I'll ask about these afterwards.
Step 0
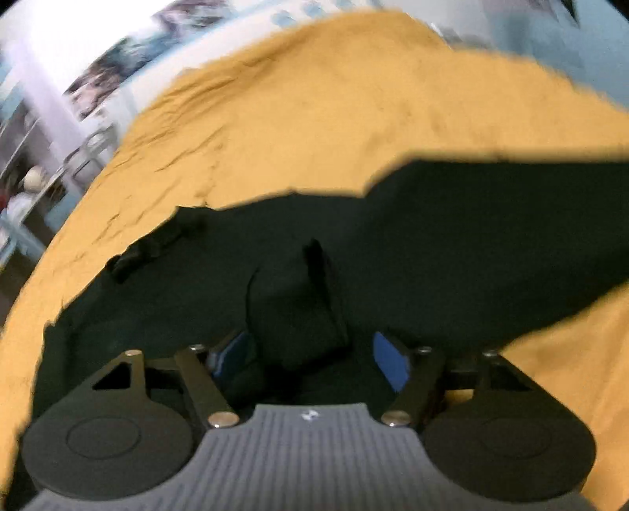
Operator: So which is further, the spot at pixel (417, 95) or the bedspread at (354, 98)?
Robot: The bedspread at (354, 98), I'd say.
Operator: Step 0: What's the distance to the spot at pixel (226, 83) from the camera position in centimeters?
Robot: Maybe 114.6 centimeters.
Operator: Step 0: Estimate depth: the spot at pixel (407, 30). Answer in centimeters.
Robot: 91.8 centimeters.
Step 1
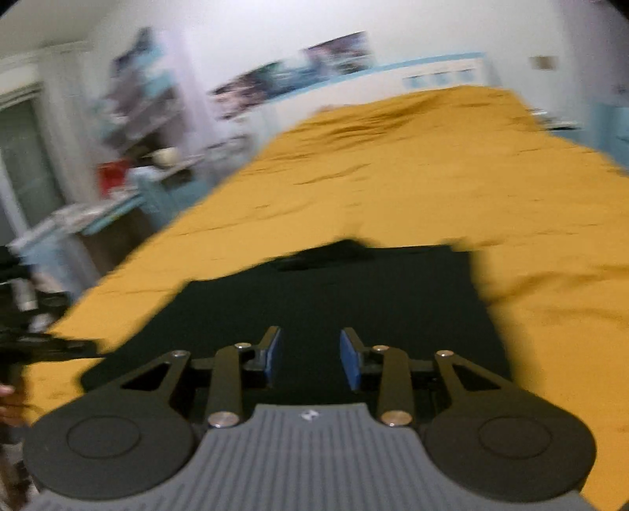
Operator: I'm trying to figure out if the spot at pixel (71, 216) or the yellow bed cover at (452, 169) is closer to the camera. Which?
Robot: It looks like the yellow bed cover at (452, 169) is nearer.
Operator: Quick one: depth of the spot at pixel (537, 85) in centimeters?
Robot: The camera is 119.4 centimeters from the spot at pixel (537, 85).
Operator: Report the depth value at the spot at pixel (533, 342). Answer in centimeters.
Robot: I'd estimate 21.1 centimeters.
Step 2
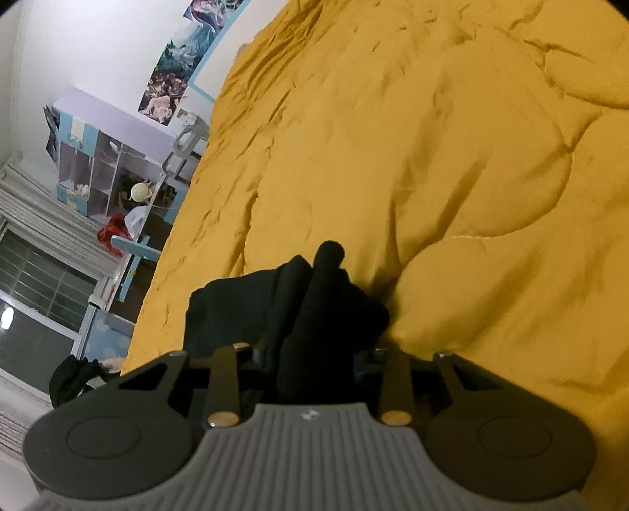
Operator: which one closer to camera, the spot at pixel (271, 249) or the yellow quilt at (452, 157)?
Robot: The yellow quilt at (452, 157) is closer.
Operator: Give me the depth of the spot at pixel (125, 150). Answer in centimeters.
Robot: About 186.6 centimeters from the camera.
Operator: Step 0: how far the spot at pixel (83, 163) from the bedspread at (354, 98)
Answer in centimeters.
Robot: ~179.6 centimeters
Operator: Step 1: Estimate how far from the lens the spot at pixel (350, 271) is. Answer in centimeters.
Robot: Somewhere near 41.2 centimeters.
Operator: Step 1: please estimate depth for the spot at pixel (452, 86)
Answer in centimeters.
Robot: The depth is 147.2 centimeters.
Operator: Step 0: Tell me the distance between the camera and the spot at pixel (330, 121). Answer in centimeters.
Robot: Approximately 45.1 centimeters.
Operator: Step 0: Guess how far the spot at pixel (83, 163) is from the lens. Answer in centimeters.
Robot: The camera is 135.5 centimeters from the spot at pixel (83, 163).
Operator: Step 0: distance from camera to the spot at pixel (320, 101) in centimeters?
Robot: 57.8 centimeters, roughly.
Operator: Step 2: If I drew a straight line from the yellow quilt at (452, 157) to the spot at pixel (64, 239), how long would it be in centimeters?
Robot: About 351.7 centimeters apart.
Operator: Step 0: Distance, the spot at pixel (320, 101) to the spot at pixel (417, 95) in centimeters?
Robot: They're about 24.3 centimeters apart.
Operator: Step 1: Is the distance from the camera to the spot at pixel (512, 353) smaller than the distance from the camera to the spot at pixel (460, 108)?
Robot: yes
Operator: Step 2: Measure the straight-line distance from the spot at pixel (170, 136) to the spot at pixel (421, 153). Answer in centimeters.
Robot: Roughly 244.8 centimeters.
